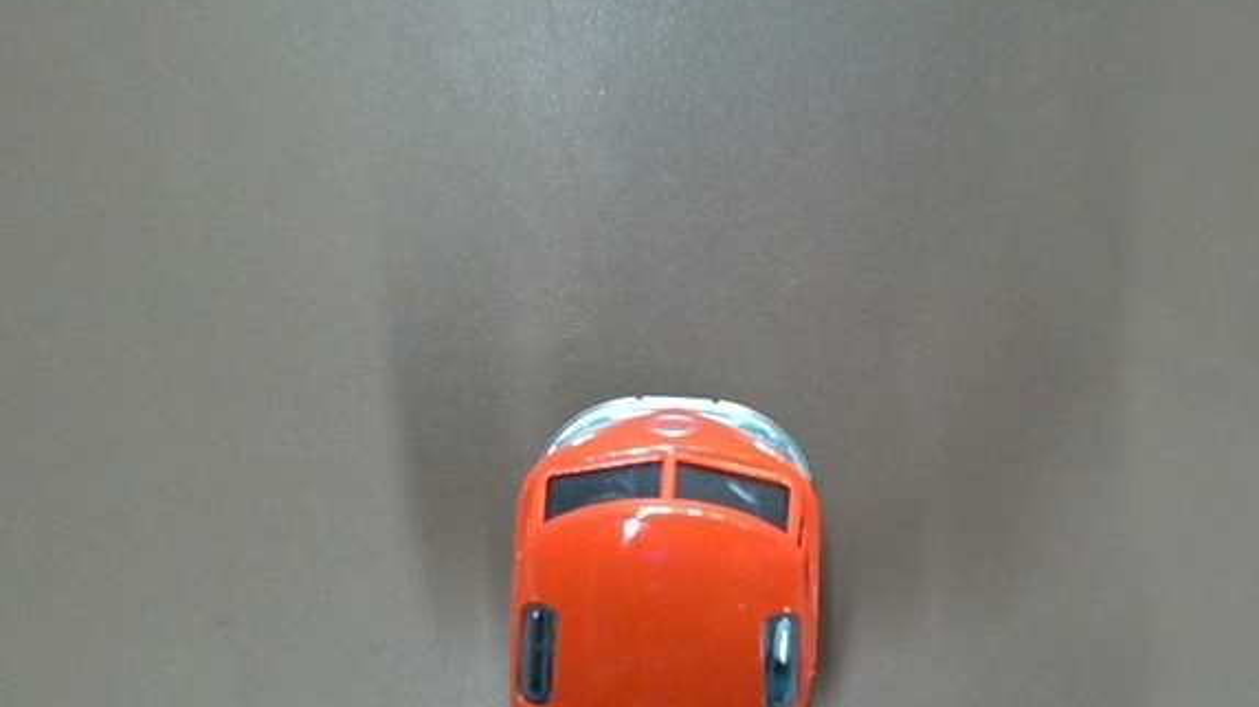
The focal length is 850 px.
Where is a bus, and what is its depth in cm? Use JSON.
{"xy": [666, 543], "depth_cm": 11.7}
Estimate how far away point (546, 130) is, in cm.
15.6
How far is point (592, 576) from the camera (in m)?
0.118
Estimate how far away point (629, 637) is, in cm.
11.9
